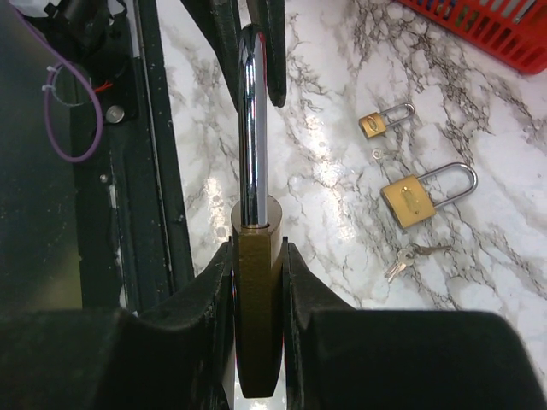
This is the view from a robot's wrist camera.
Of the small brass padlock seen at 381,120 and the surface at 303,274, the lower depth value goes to the surface at 303,274.
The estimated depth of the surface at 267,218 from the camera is 9.5 cm.
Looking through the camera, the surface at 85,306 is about 44.9 cm away.
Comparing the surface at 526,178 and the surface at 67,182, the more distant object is the surface at 67,182.
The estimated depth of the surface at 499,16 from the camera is 39.3 cm.
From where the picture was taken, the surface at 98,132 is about 46.6 cm away.
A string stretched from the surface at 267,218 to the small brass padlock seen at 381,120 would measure 39.7 cm.
